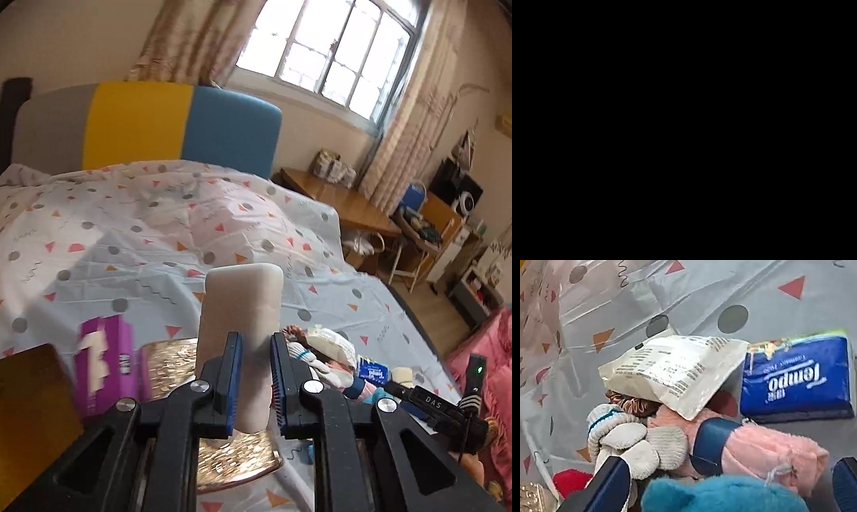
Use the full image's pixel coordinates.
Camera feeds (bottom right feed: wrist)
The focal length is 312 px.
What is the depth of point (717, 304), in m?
0.294
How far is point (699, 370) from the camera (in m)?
0.208
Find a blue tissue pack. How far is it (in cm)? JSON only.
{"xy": [797, 378], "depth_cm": 18.7}
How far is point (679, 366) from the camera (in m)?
0.210
